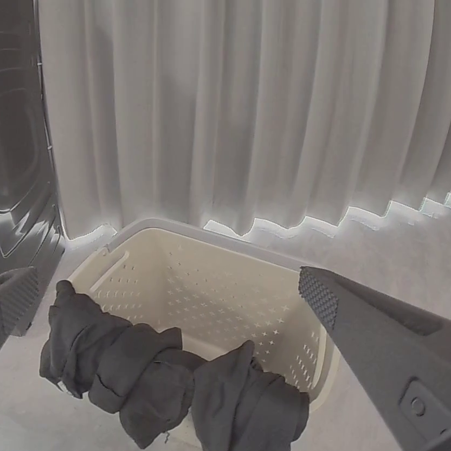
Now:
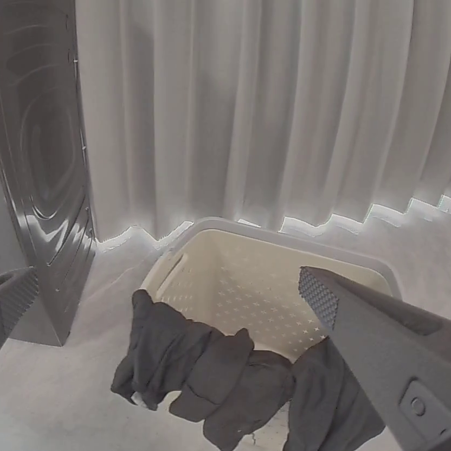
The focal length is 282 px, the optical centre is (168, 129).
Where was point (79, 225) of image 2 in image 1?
[44, 221]
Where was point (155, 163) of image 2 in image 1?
[119, 162]
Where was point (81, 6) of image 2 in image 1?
[45, 11]
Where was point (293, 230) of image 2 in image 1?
[263, 231]
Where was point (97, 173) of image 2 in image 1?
[64, 172]
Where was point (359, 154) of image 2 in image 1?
[331, 155]
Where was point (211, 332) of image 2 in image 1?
[128, 326]
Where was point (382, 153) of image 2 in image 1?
[355, 155]
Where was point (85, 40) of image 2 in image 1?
[49, 44]
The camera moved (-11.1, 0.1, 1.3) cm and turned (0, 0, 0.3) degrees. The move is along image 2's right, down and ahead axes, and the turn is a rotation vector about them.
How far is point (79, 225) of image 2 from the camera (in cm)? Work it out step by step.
In image 1: (44, 221)
Lens distortion: too large to triangulate
Depth by eye ≈ 73.8 cm
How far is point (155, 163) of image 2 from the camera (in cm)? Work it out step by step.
In image 1: (119, 162)
Lens distortion: small
Corrected for the turn = (119, 162) rotated by (0, 0, -0.3) degrees = (119, 162)
Disparity in x = 119 - 155 = -36 px
Pixels from centre = 119 - 168 = -49 px
Depth = (focal length · move right - pixels from centre · move ahead) / disparity = (282 · (-11.1) - (-49) · 1.3) / (-36) = (-3130.2 - (-63.7)) / (-36) = -3066.5 / (-36) = 85.2 cm
